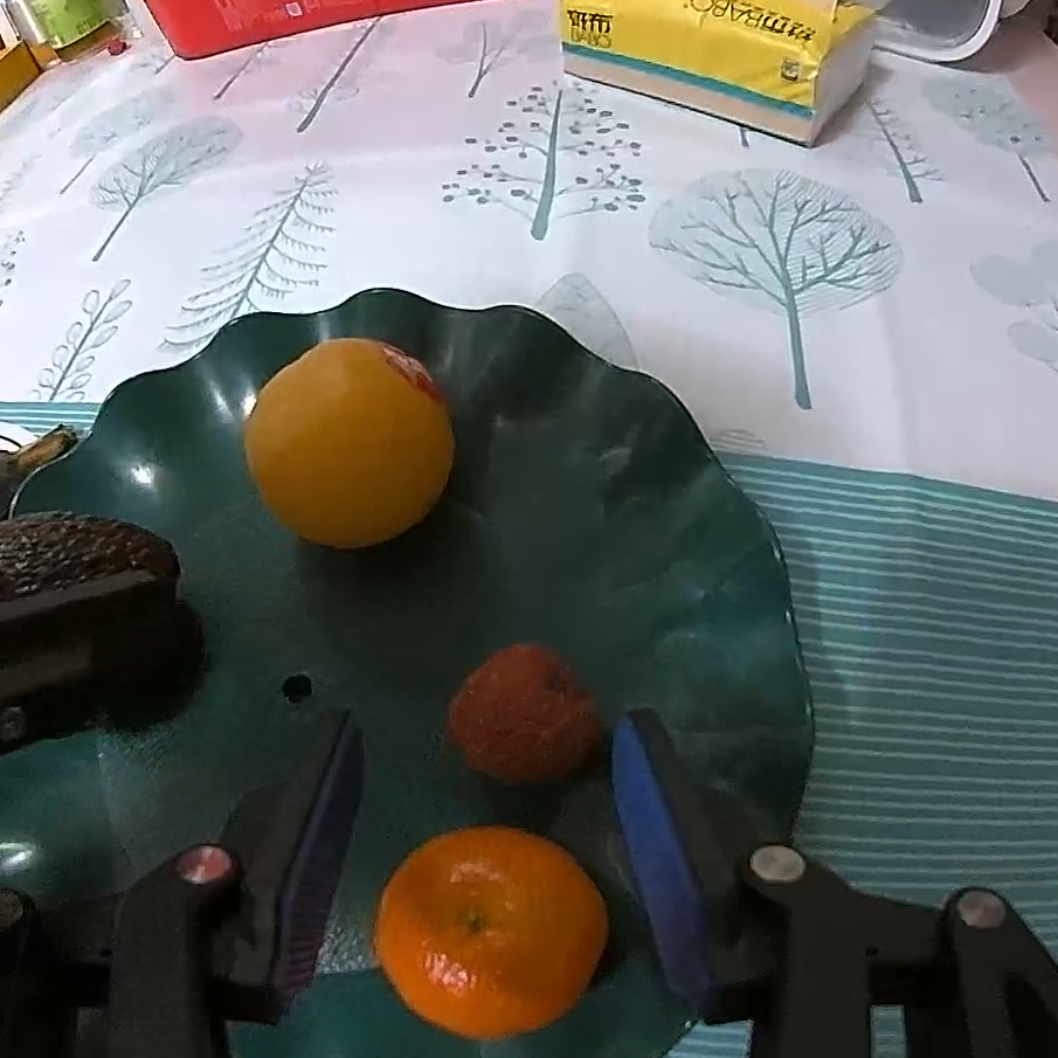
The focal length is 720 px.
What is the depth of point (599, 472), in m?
0.18
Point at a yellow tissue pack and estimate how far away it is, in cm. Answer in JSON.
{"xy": [705, 42], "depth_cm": 24.5}
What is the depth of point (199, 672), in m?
0.19
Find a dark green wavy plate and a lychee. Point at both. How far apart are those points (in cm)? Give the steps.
Dark green wavy plate: at (670, 555), depth ≈ 17.0 cm
Lychee: at (525, 713), depth ≈ 14.3 cm
Gap across the image ≈ 4.9 cm
Depth gap = 17.0 - 14.3 = 2.7 cm
Distance = sqrt(gap across the image^2 + depth gap^2) = sqrt(4.9^2 + 2.7^2) = 5.6 cm
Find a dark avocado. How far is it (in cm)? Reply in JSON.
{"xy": [53, 555], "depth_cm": 15.4}
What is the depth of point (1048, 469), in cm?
17.8
